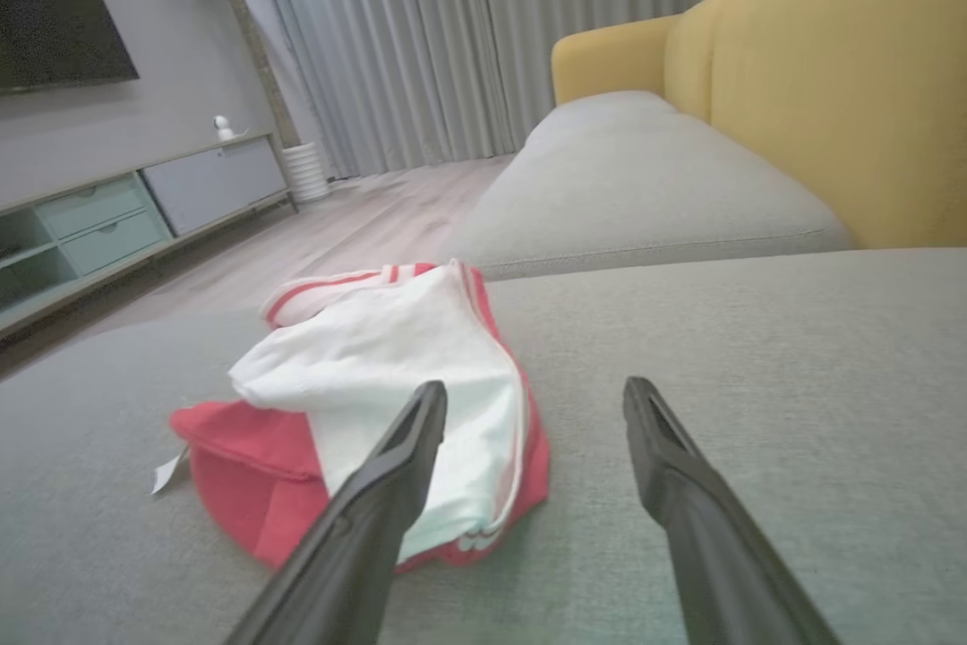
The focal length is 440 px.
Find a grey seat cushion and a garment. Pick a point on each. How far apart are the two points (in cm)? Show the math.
Grey seat cushion: at (629, 189), depth ≈ 63.6 cm
Garment: at (382, 330), depth ≈ 19.5 cm
Difference in the image plane ≈ 31.3 cm
Depth difference = 63.6 − 19.5 = 44.1 cm
Total distance = √(difference in the image plane² + depth difference²) = √(31.3² + 44.1²) = 54.1 cm
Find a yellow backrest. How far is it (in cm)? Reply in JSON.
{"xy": [916, 101], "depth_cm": 44.2}
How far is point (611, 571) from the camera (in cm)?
16.1
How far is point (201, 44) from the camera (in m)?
2.554
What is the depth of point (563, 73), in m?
2.443
